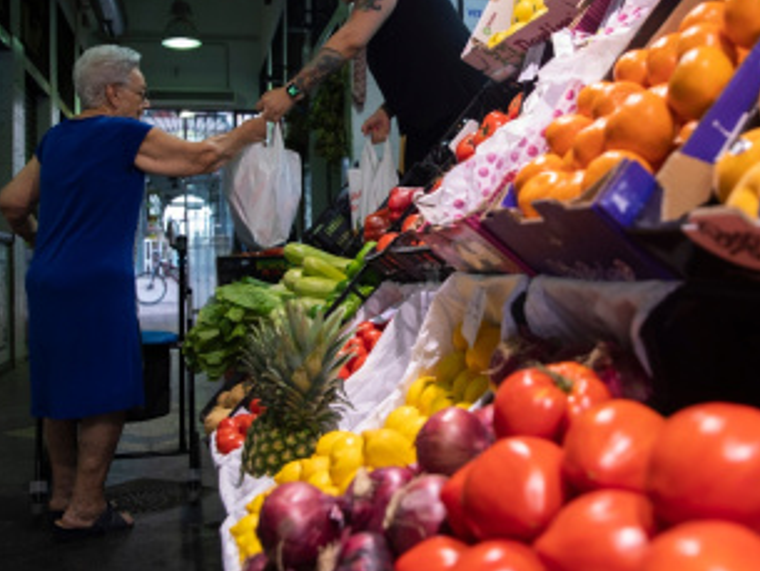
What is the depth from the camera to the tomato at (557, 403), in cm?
120.5
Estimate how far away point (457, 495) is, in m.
1.15
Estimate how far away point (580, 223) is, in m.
1.23
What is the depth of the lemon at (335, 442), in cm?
215.4
